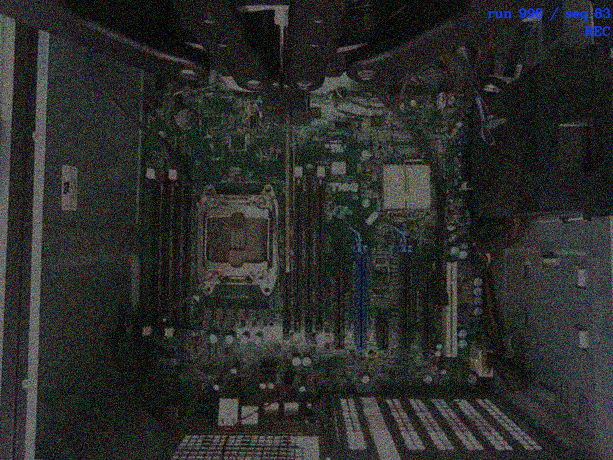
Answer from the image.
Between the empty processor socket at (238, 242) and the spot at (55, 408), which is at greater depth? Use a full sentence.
Of the empty processor socket at (238, 242) and the spot at (55, 408), the camera is farther from the empty processor socket at (238, 242).
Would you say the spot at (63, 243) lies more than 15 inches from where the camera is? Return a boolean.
false
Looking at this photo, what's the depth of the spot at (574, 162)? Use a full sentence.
Measured from the camera, the spot at (574, 162) is 9.0 inches away.
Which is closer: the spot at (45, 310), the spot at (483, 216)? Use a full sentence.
Comparing the spot at (45, 310) with the spot at (483, 216), the nearer to the camera is the spot at (45, 310).
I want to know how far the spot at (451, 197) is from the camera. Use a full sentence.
The spot at (451, 197) sits 14.2 inches from the camera.
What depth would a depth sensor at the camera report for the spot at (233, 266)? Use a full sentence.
From the viewpoint of this photo, the spot at (233, 266) is 13.9 inches away.
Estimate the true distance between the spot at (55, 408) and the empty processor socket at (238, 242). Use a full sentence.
Taking depth into account, the spot at (55, 408) and the empty processor socket at (238, 242) are 7.2 inches apart.
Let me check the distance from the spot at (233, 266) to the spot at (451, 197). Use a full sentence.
Between the spot at (233, 266) and the spot at (451, 197), the distance is 8.6 inches.
